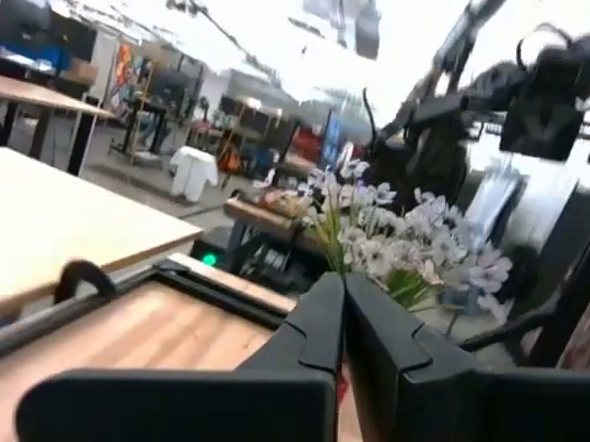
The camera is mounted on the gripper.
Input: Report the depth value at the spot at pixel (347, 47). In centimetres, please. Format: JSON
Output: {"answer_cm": 508.7}
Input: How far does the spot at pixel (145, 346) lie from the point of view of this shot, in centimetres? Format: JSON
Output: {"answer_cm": 57.6}
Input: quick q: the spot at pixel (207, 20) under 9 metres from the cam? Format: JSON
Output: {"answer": true}
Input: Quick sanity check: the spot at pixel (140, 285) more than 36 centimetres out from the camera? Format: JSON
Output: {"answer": true}
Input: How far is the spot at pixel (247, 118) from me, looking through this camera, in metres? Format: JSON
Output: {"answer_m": 5.514}
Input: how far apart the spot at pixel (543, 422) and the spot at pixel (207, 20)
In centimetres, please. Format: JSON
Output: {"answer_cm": 613.7}
